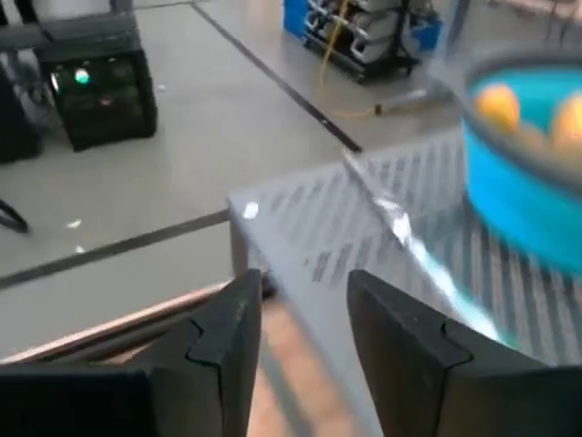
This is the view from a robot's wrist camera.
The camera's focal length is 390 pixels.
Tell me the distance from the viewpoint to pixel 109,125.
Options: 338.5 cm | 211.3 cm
211.3 cm
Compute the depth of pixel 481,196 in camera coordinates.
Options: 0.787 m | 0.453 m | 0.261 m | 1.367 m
0.261 m
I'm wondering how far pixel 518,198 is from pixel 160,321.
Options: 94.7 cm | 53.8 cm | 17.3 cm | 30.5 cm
30.5 cm
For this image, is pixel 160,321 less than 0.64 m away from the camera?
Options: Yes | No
Yes
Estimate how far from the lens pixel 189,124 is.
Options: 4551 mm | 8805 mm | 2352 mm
2352 mm
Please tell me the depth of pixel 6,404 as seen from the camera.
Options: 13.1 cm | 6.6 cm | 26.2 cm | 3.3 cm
3.3 cm
